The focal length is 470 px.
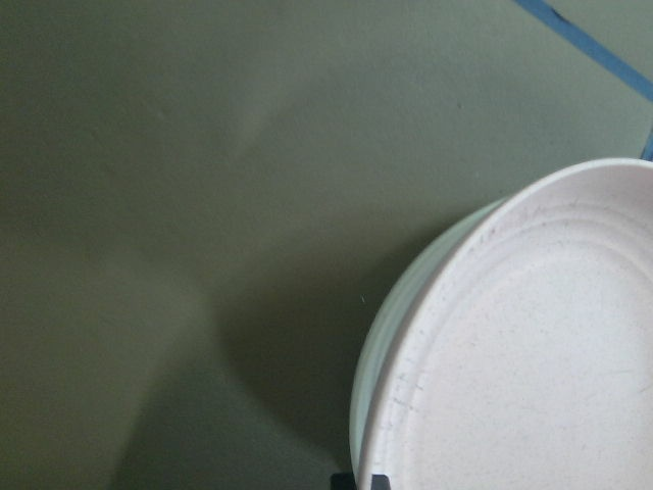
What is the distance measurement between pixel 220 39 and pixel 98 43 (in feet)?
0.159

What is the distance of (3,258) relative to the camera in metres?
0.187

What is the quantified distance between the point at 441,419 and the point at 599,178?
116mm

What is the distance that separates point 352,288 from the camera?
0.234 m

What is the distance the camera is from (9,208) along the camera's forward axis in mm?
186

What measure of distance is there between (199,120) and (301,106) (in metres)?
0.046

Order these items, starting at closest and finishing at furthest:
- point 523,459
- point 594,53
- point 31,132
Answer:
point 31,132 < point 523,459 < point 594,53

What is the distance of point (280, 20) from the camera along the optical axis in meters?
0.209

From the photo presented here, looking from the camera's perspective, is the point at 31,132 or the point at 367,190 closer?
the point at 31,132

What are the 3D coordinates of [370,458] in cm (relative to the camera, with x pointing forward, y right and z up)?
(15.3, 1.4, -6.8)

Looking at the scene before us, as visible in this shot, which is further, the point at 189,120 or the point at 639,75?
the point at 639,75

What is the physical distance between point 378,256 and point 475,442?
9.4 centimetres

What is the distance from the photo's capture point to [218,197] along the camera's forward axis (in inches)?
8.29

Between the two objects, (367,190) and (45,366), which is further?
(367,190)

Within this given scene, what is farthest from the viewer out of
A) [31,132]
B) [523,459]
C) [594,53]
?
[594,53]

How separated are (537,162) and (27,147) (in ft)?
0.803

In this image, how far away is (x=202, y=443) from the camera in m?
0.220

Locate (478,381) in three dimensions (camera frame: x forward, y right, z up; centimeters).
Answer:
(20.0, 6.4, -5.6)

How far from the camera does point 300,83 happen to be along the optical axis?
0.706 feet

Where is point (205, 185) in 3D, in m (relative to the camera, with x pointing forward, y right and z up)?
(0.208, -0.053, 0.027)

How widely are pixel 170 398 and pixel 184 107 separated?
0.128 m

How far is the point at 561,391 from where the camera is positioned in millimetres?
213

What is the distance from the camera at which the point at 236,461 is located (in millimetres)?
226
